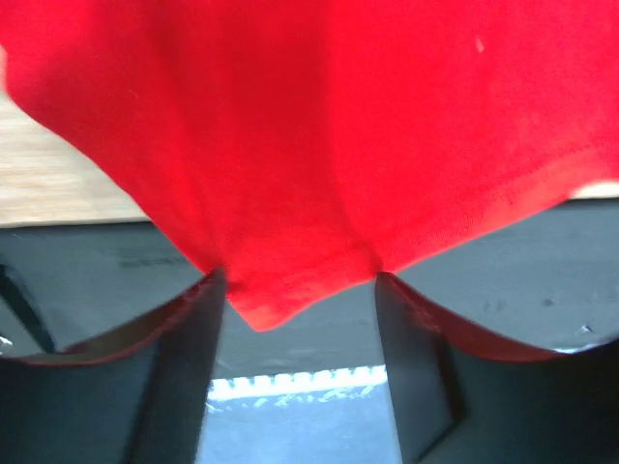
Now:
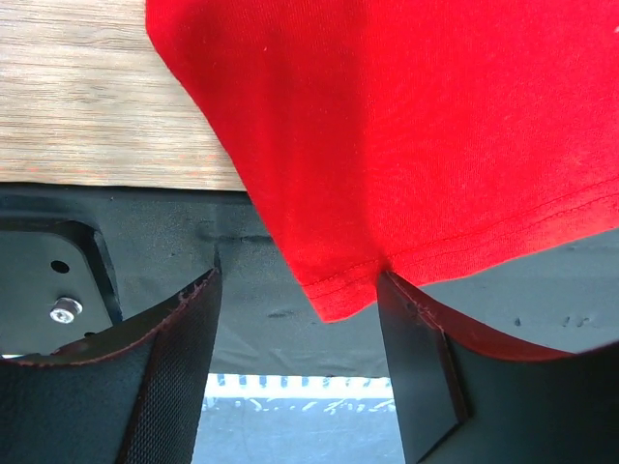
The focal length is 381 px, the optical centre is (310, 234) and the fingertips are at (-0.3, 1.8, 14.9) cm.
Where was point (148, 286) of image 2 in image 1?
[76, 313]
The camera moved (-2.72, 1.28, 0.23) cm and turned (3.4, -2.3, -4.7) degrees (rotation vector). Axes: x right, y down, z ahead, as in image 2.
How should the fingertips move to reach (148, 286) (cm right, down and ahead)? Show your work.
In image 1: (76, 313)
Lens distortion: small
Without the rotation = (76, 313) rotated by (-3.4, 2.3, 4.7) degrees = (87, 316)
Shift in x = 87 - 148 = -61 px
Pixels from centre = 87 - 310 = -223 px
Depth = (focal length * move right - pixels from centre * move ahead) / shift = (381 * (-2.72) - (-223) * 0.23) / (-61) = (-1036.32 - (-51.29)) / (-61) = -985.03 / (-61) = 16.1 cm
Right of the camera = (x - centre x) * depth / focal length = (148 - 310) * 16.1 / 381 = -6.8 cm
Down from the camera = (y - centre y) * depth / focal length = (286 - 234) * 16.1 / 381 = 2.2 cm
From the fingertips = (right, down, depth) - fingertips = (-6.8, 2.2, 16.1) - (-0.3, 1.8, 14.9) = (-6.5, 0.4, 1.2) cm
Between the fingers? no
